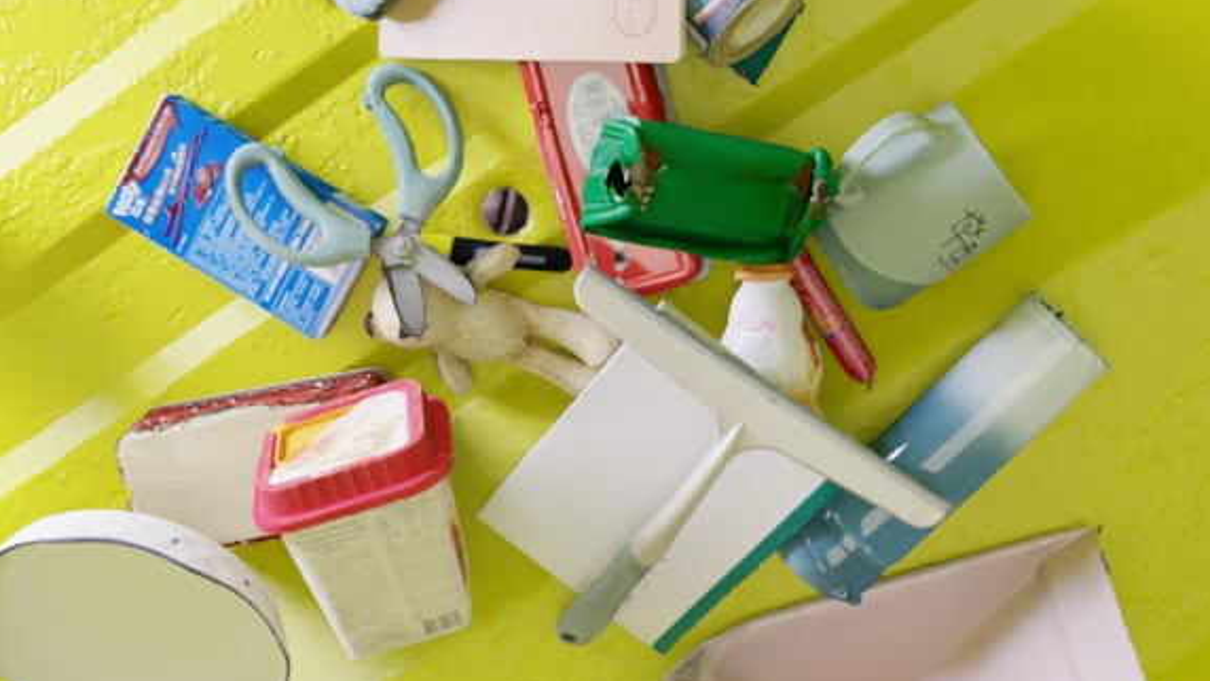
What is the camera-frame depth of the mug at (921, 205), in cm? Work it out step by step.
Edges: (825, 260), (984, 145)
True size across the view ≈ 11.1 cm
Size in pixels = √((984 - 825)² + (260 - 145)²) = 196 px
Focal length ≈ 1940 px
Depth = focal length · true size / size in pixels = 1940 · 11.1 / 196 = 109.9 cm
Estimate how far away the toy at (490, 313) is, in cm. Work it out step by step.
Edges: (368, 333), (610, 333)
True size across the view ≈ 14.5 cm
Size in pixels = 610 - 368 = 242 px
Depth = focal length · true size / size in pixels = 1940 · 14.5 / 242 = 116.2 cm
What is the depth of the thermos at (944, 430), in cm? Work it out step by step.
Edges: (803, 581), (1072, 329)
True size across the view ≈ 21.7 cm
Size in pixels = √((1072 - 803)² + (581 - 329)²) = 369 px
Depth = focal length · true size / size in pixels = 1940 · 21.7 / 369 = 114.1 cm
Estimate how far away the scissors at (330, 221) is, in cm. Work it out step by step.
Edges: (363, 97), (475, 292)
True size across the view ≈ 13.3 cm
Size in pixels = √((475 - 363)² + (292 - 97)²) = 225 px
Depth = focal length · true size / size in pixels = 1940 · 13.3 / 225 = 114.7 cm
